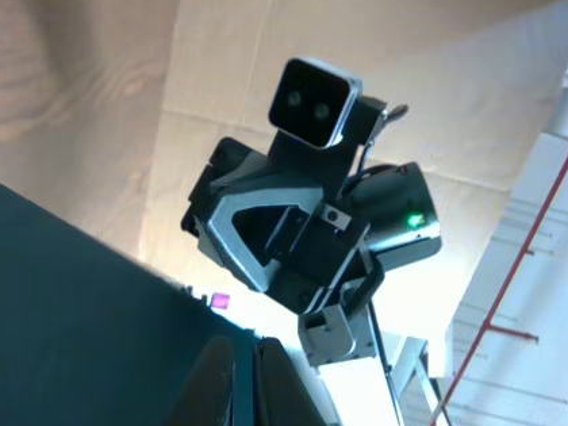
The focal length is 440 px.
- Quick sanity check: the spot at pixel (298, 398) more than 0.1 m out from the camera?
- no
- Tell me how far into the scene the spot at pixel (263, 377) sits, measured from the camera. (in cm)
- 7.2 cm
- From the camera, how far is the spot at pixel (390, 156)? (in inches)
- 34.8 in
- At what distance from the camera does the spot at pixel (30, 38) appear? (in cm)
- 34.9 cm
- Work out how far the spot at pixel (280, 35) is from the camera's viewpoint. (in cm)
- 82.3 cm
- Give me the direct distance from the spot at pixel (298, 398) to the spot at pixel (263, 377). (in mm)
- 8 mm
